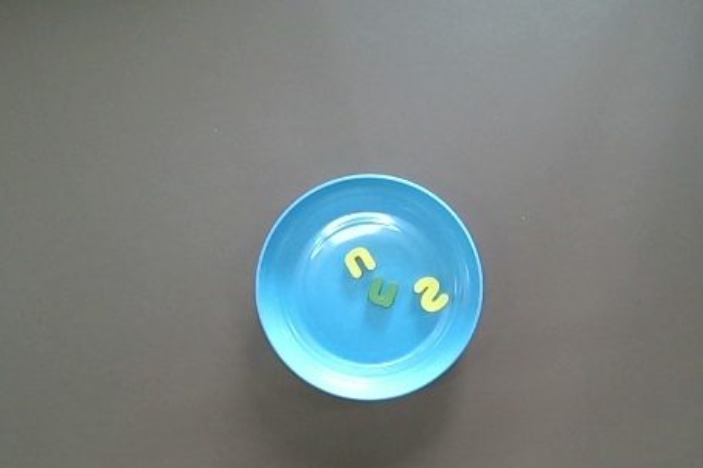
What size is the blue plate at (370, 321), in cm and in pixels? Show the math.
Real span ≈ 19.6 cm
Edge pixels: (289, 366), (448, 207)
Apparent span = sqrt((448 - 289)^2 + (366 - 207)^2) = 225 px
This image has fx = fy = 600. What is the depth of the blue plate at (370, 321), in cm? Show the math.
Distance = focal length * real span / apparent span = 600 * 19.6 / 225 = 52.3 cm
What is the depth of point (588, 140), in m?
0.541
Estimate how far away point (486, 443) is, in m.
0.565
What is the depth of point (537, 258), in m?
0.550
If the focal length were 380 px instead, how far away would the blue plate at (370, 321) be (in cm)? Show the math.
Distance = focal length * real span / apparent span = 380 * 19.6 / 225 = 33.1 cm
